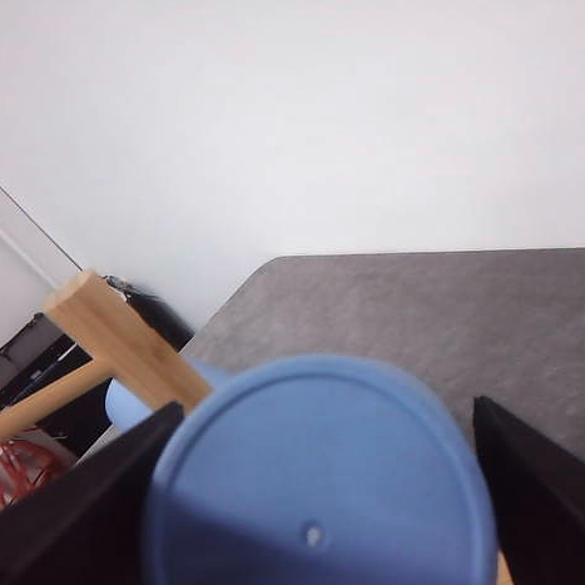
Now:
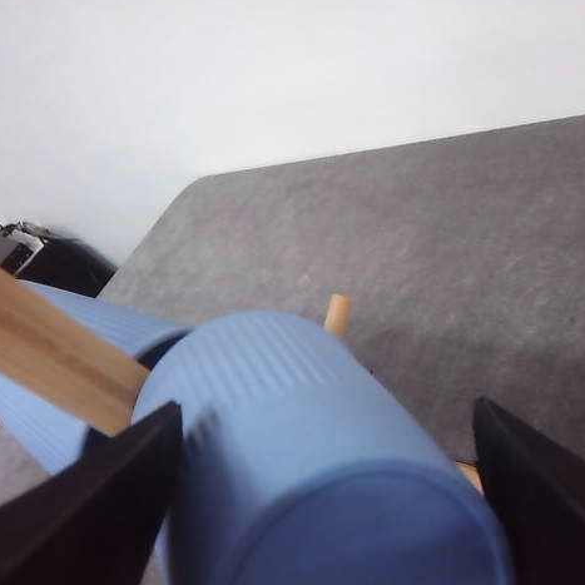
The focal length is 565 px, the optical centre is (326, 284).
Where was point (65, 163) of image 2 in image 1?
[158, 231]
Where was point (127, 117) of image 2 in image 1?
[220, 201]
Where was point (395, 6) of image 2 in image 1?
[461, 143]
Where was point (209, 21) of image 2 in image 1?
[303, 137]
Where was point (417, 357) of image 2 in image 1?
hidden
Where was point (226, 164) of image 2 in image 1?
[301, 249]
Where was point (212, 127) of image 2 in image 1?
[293, 217]
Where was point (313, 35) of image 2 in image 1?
[390, 157]
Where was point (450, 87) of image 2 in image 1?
[505, 209]
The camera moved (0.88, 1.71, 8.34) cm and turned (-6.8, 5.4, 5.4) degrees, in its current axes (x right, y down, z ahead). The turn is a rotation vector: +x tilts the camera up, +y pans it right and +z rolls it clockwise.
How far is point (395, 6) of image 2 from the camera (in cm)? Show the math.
Match in image 1: (461, 143)
Lens distortion: small
Corrected for the turn = (461, 143) rotated by (6.8, -5.4, -5.4) degrees = (393, 62)
Parallax in y = 62 − 6 = 56 px
Pixels from centre = 62 − 284 = -222 px
Depth = (focal length × move down − pixels from centre × move ahead) ÷ parallax = (565 × 1.71 − (-222) × 8.34) ÷ 56 = (966.15 − (-1851.48)) ÷ 56 = 2817.63 ÷ 56 = 50.3 cm
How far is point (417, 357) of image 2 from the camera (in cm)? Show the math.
Match in image 1: hidden, so can't triangulate
Depth by eye ≈ 43.2 cm
